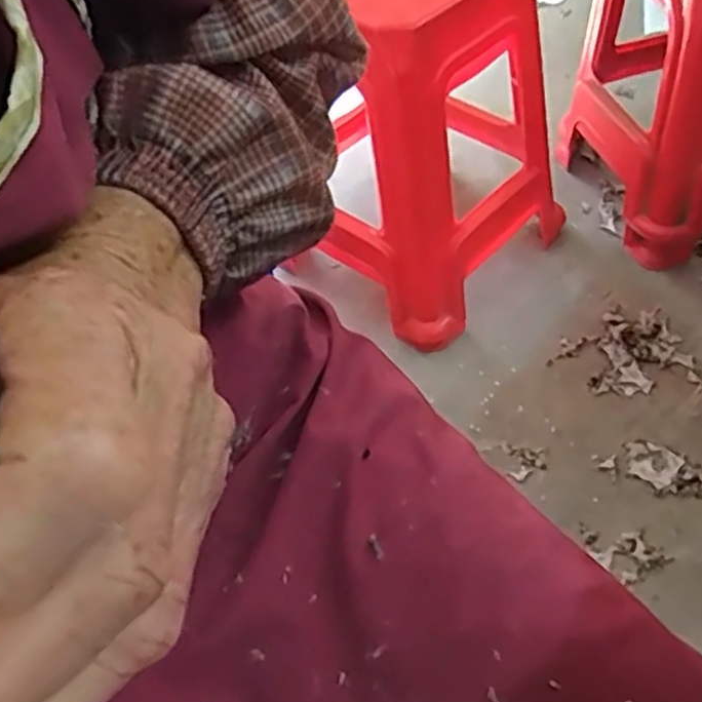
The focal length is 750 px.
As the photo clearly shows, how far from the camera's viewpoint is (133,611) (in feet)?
0.479

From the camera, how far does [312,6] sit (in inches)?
12.01

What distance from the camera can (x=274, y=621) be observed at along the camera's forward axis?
318mm

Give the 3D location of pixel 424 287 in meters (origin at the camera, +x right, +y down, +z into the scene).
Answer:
(0.116, -0.096, 1.124)

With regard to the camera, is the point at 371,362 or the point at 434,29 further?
the point at 434,29

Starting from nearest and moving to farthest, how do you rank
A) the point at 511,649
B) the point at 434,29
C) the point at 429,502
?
the point at 511,649 < the point at 429,502 < the point at 434,29

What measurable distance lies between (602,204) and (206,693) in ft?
4.115

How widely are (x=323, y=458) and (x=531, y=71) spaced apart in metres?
0.928

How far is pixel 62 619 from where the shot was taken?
141 mm

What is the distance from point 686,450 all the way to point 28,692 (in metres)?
1.013

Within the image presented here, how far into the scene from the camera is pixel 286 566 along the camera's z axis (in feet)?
1.048

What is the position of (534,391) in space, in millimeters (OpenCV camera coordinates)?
(282, 61, 1106)

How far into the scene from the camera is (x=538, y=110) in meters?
1.135

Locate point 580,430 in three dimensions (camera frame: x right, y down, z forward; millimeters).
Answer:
(335, 116, 1046)

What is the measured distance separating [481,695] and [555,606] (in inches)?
1.84

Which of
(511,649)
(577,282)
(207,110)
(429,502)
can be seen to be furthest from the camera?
(577,282)

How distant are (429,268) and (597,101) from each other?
45.4 centimetres

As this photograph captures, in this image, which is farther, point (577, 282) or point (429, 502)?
point (577, 282)

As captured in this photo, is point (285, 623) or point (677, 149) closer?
point (285, 623)

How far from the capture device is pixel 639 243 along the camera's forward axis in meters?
1.239

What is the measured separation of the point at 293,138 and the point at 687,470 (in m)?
0.884

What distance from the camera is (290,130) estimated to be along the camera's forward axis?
284 mm

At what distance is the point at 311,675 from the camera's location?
324 mm
